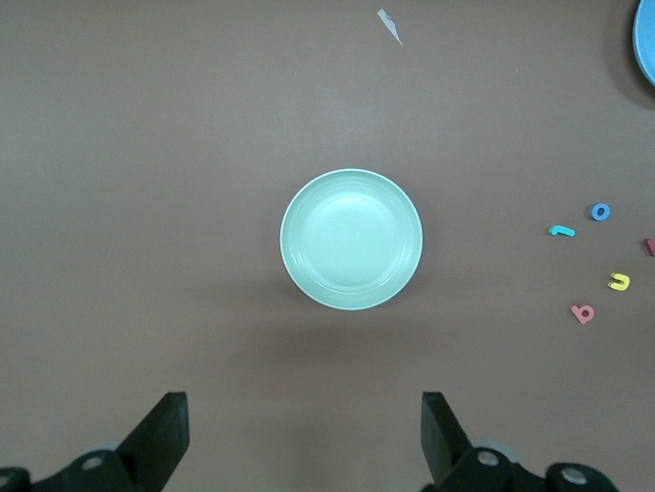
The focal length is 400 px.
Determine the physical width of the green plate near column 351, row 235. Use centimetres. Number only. 19.6
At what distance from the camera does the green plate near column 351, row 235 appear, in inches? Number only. 22.5
